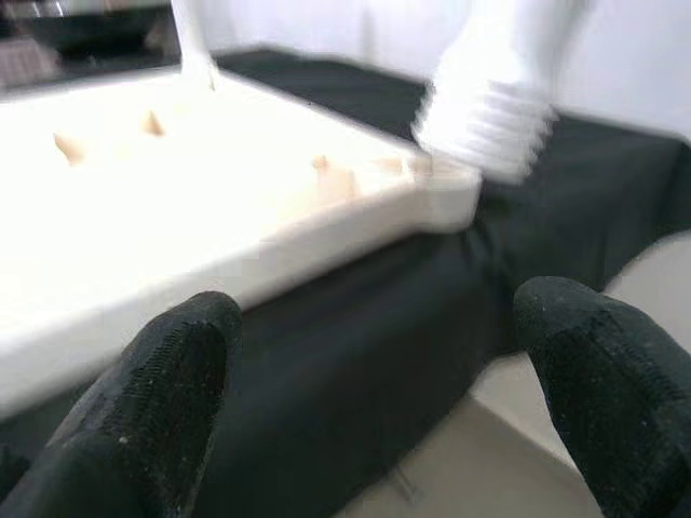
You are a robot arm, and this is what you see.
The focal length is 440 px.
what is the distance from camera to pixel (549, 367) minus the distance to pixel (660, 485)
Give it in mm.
Approximately 26 millimetres

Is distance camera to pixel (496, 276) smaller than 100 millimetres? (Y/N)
N

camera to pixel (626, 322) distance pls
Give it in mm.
Approximately 73 millimetres

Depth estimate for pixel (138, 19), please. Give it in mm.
Approximately 887 millimetres

